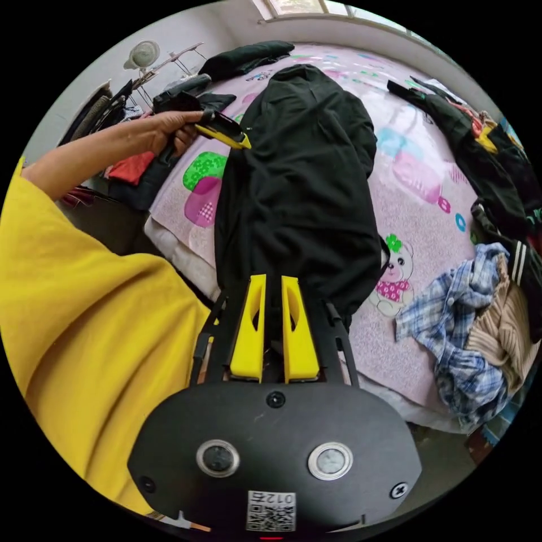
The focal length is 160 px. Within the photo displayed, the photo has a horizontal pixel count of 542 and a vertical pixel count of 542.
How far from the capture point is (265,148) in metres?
0.290

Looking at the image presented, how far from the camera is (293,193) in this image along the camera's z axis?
0.238 metres

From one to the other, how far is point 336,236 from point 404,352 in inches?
9.58

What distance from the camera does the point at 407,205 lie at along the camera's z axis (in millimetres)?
225

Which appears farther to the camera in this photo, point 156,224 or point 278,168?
point 156,224

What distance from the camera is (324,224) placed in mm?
220

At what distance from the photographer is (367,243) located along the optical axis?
0.203 m

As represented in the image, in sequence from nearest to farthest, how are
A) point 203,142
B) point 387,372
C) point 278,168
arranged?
1. point 387,372
2. point 278,168
3. point 203,142

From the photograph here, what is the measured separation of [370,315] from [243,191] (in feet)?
1.018

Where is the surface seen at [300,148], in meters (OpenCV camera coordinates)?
(0.059, -0.265, 0.265)

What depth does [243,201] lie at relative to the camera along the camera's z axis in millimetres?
248

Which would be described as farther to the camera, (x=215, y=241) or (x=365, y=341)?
(x=215, y=241)

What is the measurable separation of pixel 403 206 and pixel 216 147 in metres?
0.478

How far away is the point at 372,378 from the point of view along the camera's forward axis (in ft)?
0.693

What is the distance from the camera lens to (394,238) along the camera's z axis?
231 mm

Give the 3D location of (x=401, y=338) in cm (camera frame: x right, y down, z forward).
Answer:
(22.2, 10.7, 20.5)

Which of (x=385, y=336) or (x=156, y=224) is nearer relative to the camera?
(x=385, y=336)

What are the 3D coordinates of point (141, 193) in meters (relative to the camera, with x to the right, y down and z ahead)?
(-0.405, -0.258, 0.353)

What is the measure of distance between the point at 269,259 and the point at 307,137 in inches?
11.53

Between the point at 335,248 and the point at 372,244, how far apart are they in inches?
2.25

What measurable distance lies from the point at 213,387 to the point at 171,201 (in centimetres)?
46.0

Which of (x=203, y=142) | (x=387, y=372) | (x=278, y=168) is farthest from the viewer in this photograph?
(x=203, y=142)

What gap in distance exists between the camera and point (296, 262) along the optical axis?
224 mm
